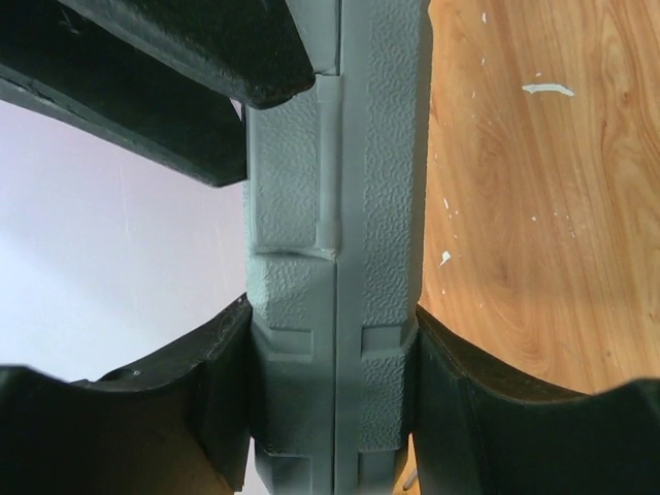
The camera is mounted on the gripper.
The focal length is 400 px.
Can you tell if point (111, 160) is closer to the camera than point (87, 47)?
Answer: no
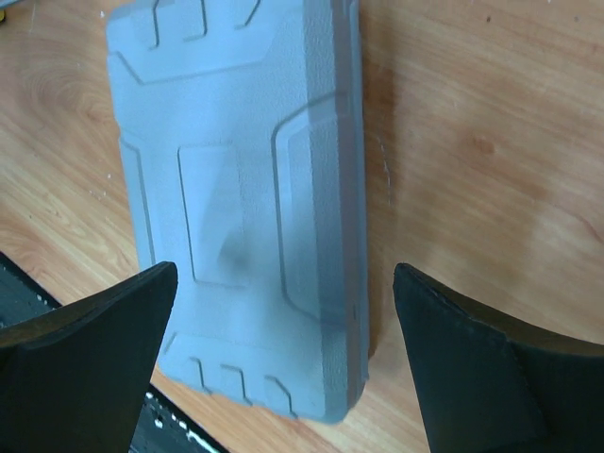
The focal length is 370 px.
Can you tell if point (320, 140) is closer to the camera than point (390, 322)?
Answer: yes
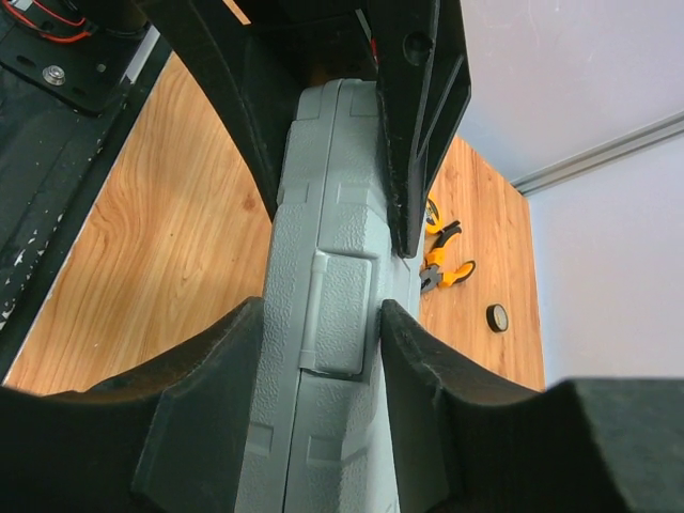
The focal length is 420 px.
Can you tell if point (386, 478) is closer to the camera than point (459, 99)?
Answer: yes
